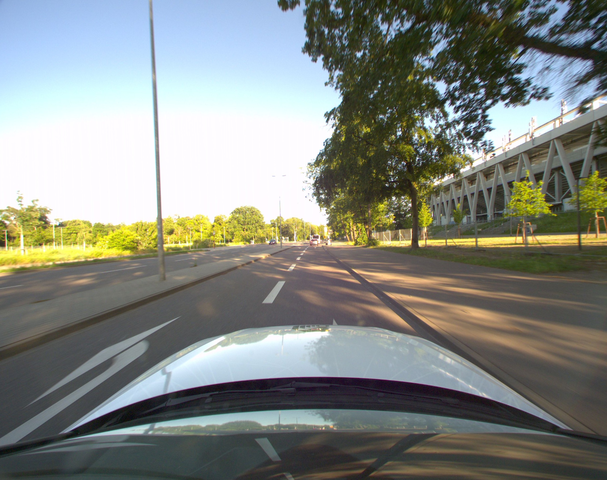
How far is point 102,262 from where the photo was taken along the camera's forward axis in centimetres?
1556

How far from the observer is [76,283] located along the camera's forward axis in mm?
8525

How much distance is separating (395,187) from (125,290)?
1695 centimetres

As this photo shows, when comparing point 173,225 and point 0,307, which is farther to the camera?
point 173,225

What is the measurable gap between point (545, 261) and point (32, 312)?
1433cm

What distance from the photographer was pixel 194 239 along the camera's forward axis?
49888 mm

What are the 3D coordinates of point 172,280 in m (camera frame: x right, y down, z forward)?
(-4.80, 1.46, 8.05)

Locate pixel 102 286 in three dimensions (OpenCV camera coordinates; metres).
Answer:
(-7.14, 1.63, 7.89)

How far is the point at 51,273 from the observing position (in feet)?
36.7

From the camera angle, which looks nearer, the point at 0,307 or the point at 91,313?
the point at 91,313

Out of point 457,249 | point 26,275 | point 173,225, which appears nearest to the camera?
point 26,275

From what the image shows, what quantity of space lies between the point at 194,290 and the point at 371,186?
14367 mm

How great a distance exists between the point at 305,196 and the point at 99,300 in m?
29.6

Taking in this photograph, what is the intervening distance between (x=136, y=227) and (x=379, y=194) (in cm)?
3297

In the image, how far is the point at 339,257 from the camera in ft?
55.4

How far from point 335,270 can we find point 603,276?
319 inches

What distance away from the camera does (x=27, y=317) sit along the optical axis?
13.8 ft

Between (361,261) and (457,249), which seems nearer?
(361,261)

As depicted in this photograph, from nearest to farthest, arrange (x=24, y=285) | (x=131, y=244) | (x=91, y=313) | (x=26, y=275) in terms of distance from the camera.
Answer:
(x=91, y=313), (x=24, y=285), (x=26, y=275), (x=131, y=244)

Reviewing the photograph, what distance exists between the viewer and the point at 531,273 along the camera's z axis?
6.82 metres

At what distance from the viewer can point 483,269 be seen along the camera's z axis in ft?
26.1

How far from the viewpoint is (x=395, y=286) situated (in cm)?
650

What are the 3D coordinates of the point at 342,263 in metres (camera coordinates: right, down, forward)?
(2.17, 1.52, 14.27)
